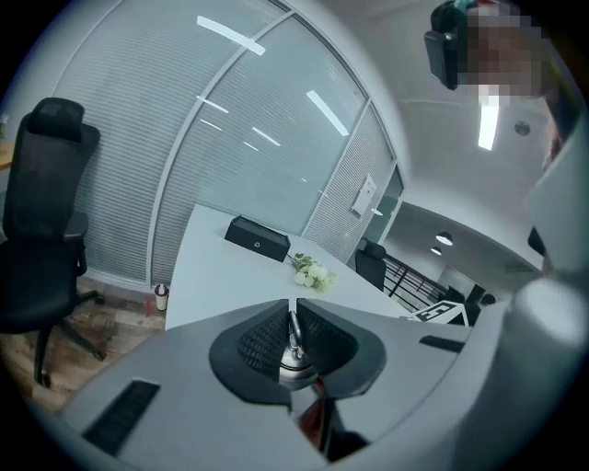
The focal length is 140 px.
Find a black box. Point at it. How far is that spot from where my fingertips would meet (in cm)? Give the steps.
Where the fingertips would meet: pixel (302, 296), depth ≈ 11.0 cm
Black box: pixel (258, 238), depth ≈ 50.2 cm
Forward = object depth - fingertip depth = 50.2 - 11.0 = 39.2 cm
Right of the fingertips ≈ -13.6 cm
Down from the fingertips ≈ -3.1 cm
Distance = sqrt(forward^2 + right^2 + down^2) = sqrt(39.2^2 + (-13.6)^2 + (-3.1)^2) = 41.6 cm
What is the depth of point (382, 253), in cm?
126.8
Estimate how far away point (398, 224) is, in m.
3.018
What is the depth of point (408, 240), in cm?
277.0
